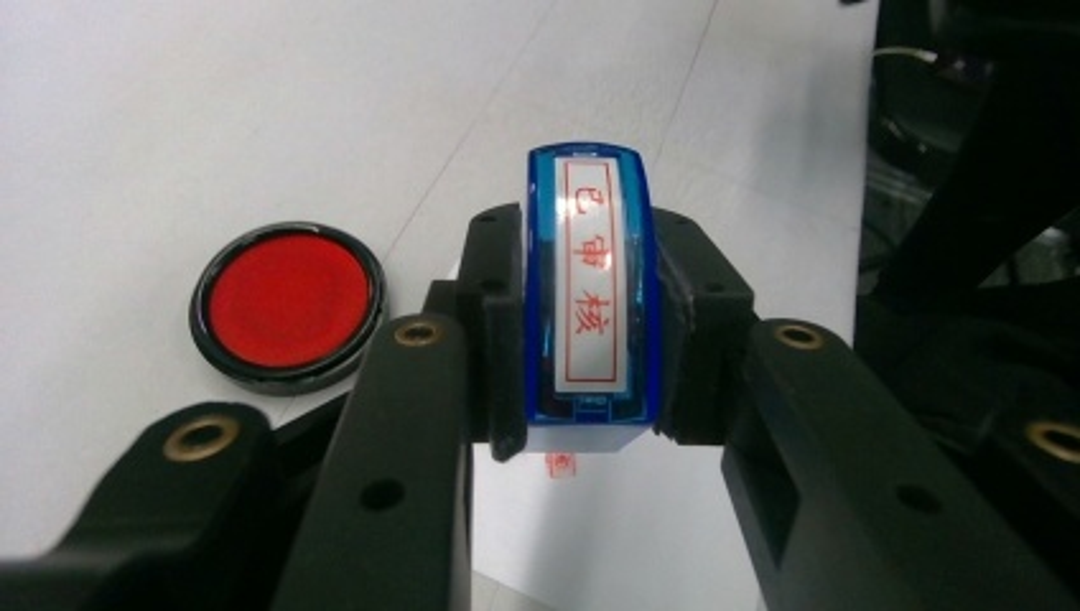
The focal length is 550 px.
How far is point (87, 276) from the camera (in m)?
0.210
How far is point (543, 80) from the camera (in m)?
0.300
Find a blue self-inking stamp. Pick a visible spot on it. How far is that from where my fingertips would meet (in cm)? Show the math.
Where the fingertips would meet: pixel (564, 281), depth ≈ 10.8 cm
Blue self-inking stamp: pixel (589, 243), depth ≈ 8.0 cm
Forward = object depth − fingertip depth = 8.0 − 10.8 = -2.8 cm
Right of the fingertips ≈ 0.3 cm
Down from the fingertips ≈ -0.4 cm
Straight-line distance = √(forward² + right² + down²) = √((-2.8)² + 0.3² + (-0.4)²) = 2.8 cm
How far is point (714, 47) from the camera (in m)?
0.336
